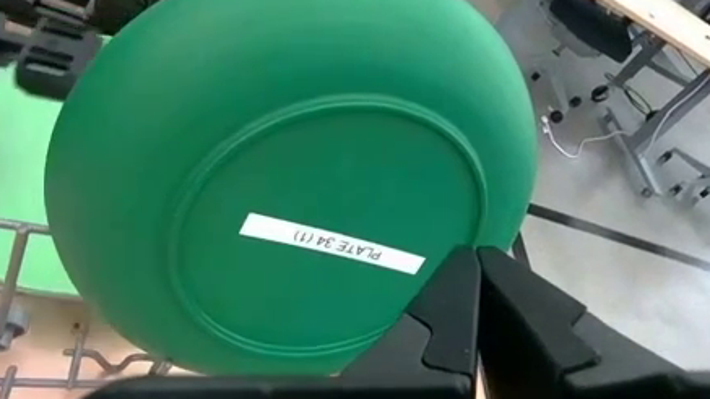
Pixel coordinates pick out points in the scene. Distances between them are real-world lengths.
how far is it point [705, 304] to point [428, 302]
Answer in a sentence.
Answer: Point [428, 302] lies at a distance from point [705, 304] of about 279 centimetres.
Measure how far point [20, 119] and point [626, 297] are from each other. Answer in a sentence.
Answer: The actual distance between point [20, 119] and point [626, 297] is close to 218 centimetres.
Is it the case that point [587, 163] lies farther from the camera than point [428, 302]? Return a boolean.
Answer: true
